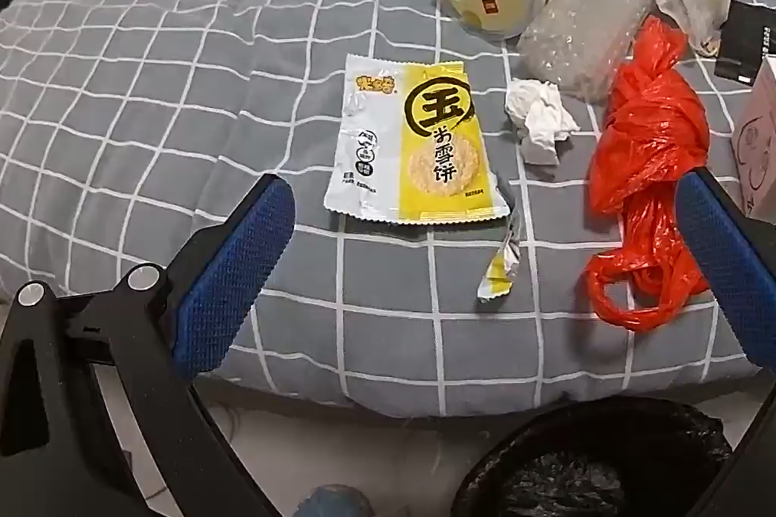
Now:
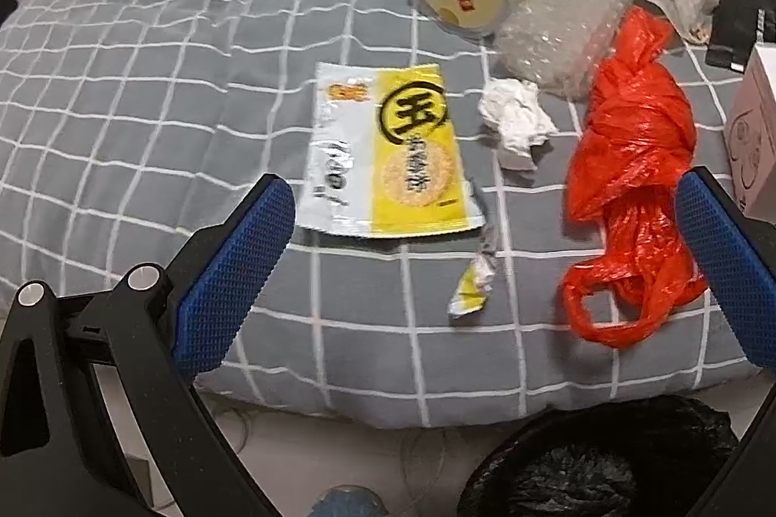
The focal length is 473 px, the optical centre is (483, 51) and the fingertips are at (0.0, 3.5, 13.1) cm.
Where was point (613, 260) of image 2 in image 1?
[632, 251]
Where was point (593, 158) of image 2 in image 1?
[615, 154]
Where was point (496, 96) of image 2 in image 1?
[523, 93]
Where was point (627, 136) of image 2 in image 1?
[649, 134]
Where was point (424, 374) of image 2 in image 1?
[445, 361]
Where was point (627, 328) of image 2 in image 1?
[649, 312]
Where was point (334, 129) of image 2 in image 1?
[362, 119]
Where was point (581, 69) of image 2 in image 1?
[601, 72]
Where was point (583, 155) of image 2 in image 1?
[605, 151]
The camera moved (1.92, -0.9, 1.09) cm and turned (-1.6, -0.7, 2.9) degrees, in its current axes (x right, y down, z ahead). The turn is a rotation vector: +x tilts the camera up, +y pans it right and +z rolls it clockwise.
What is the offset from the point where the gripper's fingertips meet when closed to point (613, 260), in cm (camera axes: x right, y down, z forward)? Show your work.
Same point in image 1: (632, 251)
Lens distortion: too large to triangulate
Estimated depth ≈ 19.7 cm
Right of the camera ≈ 6.0 cm
Down from the camera ≈ 9.7 cm
From the fingertips = (right, down, depth) - fingertips = (6.0, 9.7, 19.7) - (0.0, 3.5, 13.1) = (6.0, 6.2, 6.6) cm
Between the fingers? no
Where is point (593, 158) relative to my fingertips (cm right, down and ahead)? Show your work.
Same point in image 1: (615, 154)
Lens distortion: too large to triangulate
Estimated depth ≈ 21.4 cm
Right of the camera ≈ 5.2 cm
Down from the camera ≈ 5.0 cm
From the fingertips = (right, down, depth) - fingertips = (5.2, 5.0, 21.4) - (0.0, 3.5, 13.1) = (5.2, 1.5, 8.3) cm
Between the fingers? no
